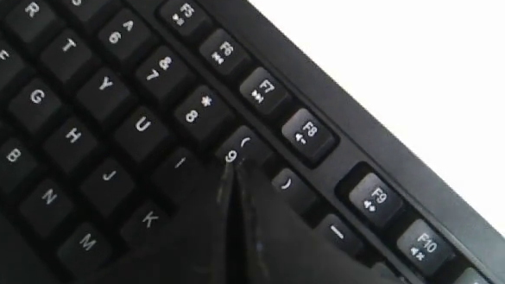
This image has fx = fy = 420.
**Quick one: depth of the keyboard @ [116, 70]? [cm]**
14.6

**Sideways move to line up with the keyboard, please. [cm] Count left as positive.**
+3.9

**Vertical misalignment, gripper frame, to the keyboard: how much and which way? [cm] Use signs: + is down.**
-3.0

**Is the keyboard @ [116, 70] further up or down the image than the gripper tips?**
up

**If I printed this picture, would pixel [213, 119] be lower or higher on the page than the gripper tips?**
higher

